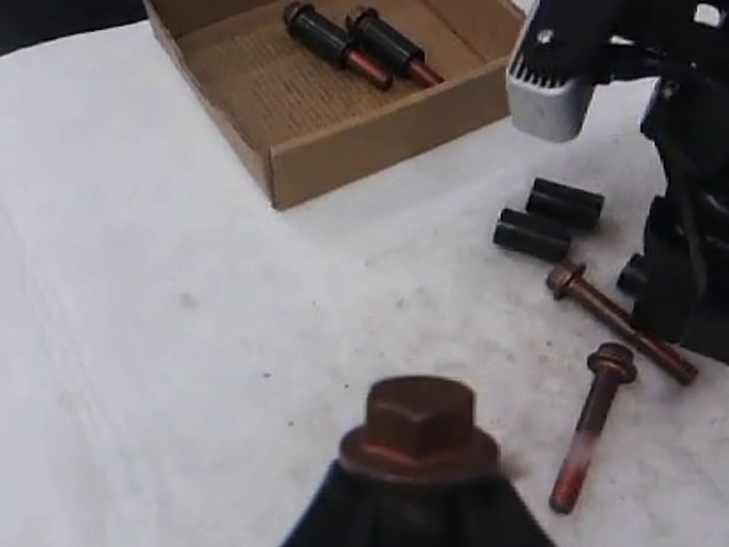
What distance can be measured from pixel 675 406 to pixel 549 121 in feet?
0.47

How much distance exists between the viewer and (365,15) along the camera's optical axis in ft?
1.58

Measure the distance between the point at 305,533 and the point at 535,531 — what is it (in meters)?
0.03

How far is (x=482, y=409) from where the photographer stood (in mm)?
355

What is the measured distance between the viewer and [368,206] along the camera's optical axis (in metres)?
0.42

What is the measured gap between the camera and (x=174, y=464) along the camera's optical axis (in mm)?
344

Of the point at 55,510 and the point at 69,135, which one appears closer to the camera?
the point at 55,510

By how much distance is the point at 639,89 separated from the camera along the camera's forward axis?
0.47 metres

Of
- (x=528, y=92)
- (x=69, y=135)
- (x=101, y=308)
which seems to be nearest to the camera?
(x=528, y=92)

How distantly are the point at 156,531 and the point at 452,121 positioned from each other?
236mm

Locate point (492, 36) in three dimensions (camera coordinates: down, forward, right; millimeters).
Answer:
(-128, 471, 69)

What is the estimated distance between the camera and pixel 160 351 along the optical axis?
0.37m

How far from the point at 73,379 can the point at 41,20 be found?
247mm

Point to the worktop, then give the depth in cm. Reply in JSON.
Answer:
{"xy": [96, 335], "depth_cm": 38.0}

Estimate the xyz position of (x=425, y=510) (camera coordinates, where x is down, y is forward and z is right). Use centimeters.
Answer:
(2.7, 10.0, 0.7)

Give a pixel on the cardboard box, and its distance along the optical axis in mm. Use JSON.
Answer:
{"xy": [361, 140], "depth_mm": 410}

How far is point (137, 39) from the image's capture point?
0.50m

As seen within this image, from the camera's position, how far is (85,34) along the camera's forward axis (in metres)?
0.50

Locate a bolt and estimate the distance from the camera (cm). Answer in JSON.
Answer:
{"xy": [420, 423], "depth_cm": 10.1}

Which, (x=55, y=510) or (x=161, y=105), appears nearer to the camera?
(x=55, y=510)
